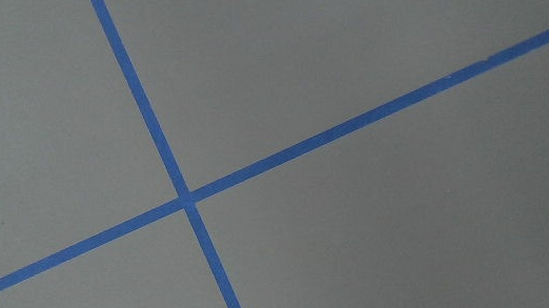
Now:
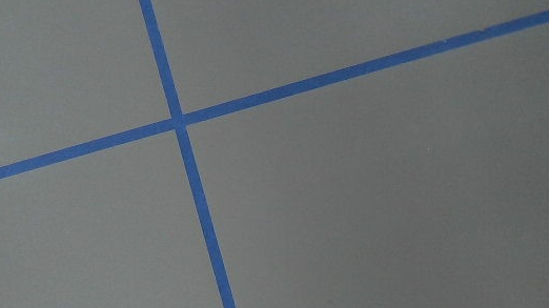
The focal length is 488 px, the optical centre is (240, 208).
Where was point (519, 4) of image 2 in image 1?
[520, 27]
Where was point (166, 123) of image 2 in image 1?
[174, 203]
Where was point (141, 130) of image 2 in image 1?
[149, 215]
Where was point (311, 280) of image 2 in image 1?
out of view
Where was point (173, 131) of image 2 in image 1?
[182, 211]
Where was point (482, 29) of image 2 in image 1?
[485, 59]
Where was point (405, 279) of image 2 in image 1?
out of view
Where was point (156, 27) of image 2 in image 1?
[148, 106]
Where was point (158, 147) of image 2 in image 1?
[169, 229]
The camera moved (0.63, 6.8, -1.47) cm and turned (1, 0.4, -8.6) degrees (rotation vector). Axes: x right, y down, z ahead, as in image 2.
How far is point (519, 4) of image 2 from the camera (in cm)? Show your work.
Same point in image 1: (520, 27)
Lens distortion: small
With the camera's turn undone = (520, 27) rotated by (-1, -0.4, 8.6) degrees = (537, 80)
Parallax in y = 80 − 4 = 76 px
Pixels from centre = 80 − 208 = -128 px
Depth = (focal length × move down − pixels from centre × move ahead) / parallax = (488 × 6.8 − (-128) × (-1.47)) / 76 = (3318.4 − 188.16) / 76 = 3130.24 / 76 = 41.2 cm
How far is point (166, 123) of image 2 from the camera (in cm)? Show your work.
Same point in image 1: (174, 203)
Lens distortion: small
With the camera's turn undone = (174, 203) rotated by (-1, -0.4, 8.6) degrees = (171, 201)
Parallax in y = 201 − 123 = 78 px
Pixels from centre = 201 − 208 = -7 px
Depth = (focal length × move down − pixels from centre × move ahead) / parallax = (488 × 6.8 − (-7) × (-1.47)) / 78 = (3318.4 − 10.29) / 78 = 3308.11 / 78 = 42.4 cm
